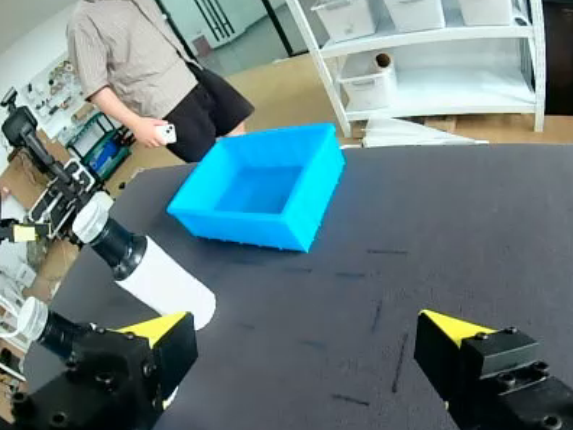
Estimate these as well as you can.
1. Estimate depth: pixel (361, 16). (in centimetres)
119.1 cm.
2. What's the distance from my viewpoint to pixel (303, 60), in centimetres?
Its depth is about 317.1 cm.
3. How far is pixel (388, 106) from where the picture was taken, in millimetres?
It's 1504 mm away.
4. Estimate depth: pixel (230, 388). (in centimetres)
Pixel (230, 388) sits about 28.9 cm away.
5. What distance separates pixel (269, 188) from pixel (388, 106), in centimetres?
It comes to 128.7 cm.
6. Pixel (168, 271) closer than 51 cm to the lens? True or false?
true
